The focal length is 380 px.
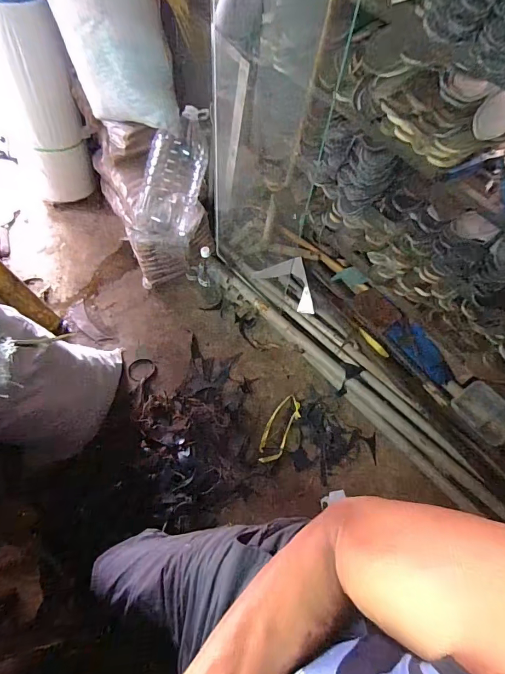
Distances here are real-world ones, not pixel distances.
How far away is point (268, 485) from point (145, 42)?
1471 millimetres

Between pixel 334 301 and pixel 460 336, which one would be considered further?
pixel 334 301

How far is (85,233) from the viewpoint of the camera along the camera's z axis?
1.695 meters

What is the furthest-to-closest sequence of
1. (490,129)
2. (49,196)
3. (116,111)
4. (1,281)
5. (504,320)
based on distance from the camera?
1. (49,196)
2. (116,111)
3. (1,281)
4. (504,320)
5. (490,129)

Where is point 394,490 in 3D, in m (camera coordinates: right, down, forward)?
(0.459, 0.496, 1.242)

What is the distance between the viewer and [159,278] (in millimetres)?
1536

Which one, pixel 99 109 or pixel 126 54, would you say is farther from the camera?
pixel 99 109

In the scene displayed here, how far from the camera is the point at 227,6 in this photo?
158.6cm

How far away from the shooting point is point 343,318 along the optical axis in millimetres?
1387

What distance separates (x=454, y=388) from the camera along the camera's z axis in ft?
4.104

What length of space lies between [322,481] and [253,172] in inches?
45.02

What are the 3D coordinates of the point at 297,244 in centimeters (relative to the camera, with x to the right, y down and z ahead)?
(16.9, -34.6, 144.0)

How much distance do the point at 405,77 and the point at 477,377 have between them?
85.7cm

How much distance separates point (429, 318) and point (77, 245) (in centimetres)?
143.9

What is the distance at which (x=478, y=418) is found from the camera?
1203mm

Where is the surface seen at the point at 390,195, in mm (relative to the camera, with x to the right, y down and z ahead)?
(376, -386, 1049)

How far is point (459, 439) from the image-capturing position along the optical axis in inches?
46.34

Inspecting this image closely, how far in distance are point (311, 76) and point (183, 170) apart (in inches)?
21.01

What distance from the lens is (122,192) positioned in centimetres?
154.9

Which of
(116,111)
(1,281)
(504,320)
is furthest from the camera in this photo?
(116,111)

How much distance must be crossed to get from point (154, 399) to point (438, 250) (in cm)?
101.3

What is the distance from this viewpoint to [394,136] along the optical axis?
93.9 cm

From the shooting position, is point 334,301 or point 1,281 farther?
point 334,301
